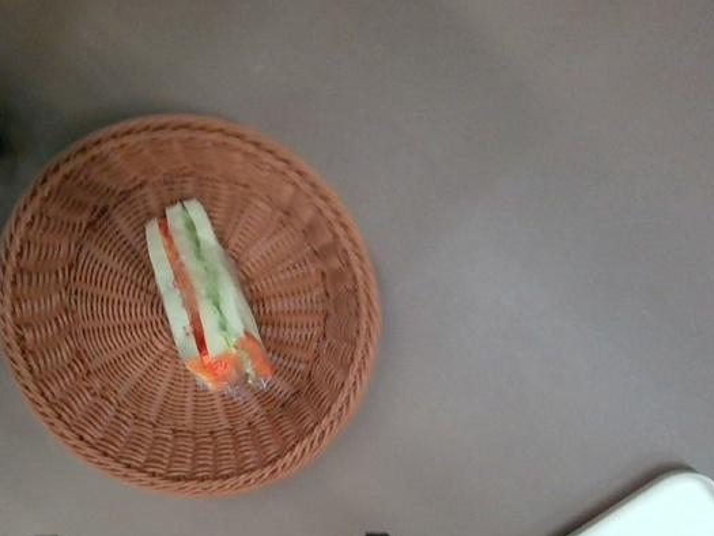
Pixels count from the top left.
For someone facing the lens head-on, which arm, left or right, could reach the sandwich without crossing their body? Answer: Right.
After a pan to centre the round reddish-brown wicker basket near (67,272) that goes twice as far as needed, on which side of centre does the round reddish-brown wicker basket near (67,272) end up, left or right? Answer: Right.
